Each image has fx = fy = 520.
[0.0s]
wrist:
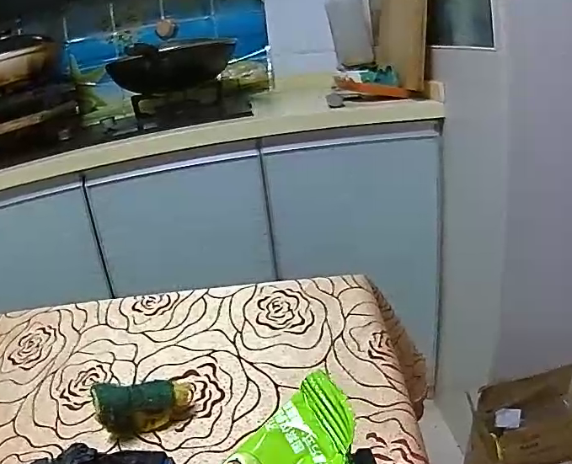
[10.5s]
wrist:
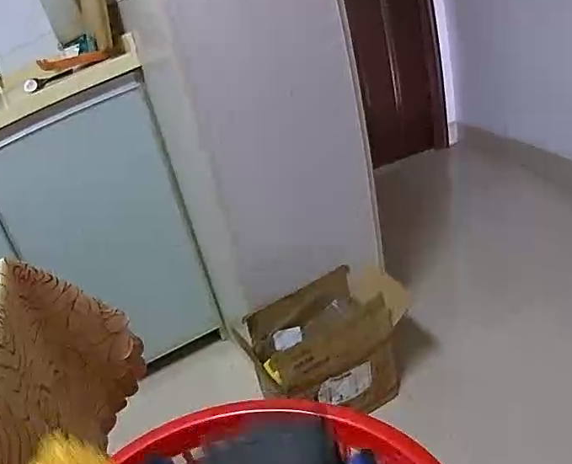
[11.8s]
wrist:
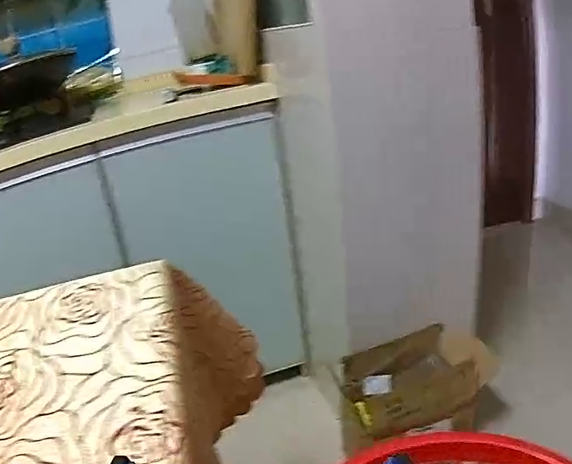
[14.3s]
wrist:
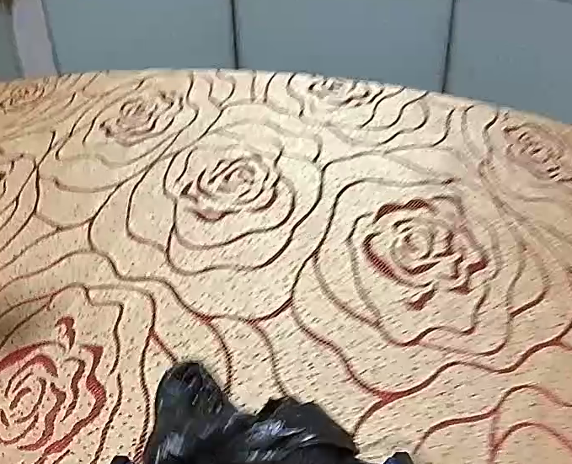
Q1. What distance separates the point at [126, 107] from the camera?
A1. Maybe 35.6 cm.

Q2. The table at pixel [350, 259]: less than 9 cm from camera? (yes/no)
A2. No.

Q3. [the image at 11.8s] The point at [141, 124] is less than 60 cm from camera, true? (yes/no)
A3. No.

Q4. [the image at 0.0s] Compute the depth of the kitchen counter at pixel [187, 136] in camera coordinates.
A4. I'd estimate 101.1 cm.

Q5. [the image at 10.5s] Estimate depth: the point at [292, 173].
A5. I'd estimate 96.0 cm.

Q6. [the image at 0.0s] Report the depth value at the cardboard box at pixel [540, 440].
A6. It's 84.8 cm away.

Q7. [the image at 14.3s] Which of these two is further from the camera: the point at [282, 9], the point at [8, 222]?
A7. It's the point at [282, 9].

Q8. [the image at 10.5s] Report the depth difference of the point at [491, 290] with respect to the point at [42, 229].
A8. My estimate is 32.2 cm.

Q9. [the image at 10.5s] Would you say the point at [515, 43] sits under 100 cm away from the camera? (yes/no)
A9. No.

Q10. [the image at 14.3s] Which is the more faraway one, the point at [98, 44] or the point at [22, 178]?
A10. It's the point at [98, 44].

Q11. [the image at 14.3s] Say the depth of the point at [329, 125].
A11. Estimated at 32.1 cm.

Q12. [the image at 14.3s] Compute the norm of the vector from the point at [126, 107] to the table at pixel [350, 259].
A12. approx 22.4 cm

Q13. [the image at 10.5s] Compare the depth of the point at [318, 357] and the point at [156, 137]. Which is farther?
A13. The point at [156, 137].

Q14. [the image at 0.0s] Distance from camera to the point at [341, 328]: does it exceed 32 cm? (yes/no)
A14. Yes.

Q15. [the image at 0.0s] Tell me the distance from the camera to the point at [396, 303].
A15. Its depth is about 119.3 cm.

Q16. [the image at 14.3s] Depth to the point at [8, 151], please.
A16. About 31.5 cm from the camera.

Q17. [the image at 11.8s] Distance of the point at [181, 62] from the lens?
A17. It's roughly 153.0 cm from the lens.

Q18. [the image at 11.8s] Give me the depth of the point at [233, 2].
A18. It's 107.1 cm away.

